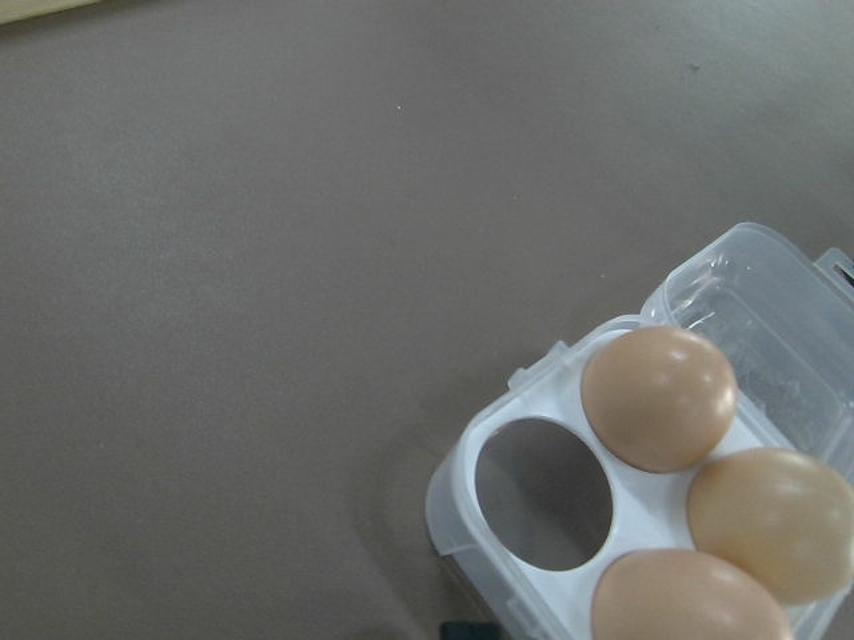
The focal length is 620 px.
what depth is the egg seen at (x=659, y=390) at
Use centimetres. 16.7
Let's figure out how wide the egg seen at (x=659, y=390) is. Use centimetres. 4.1
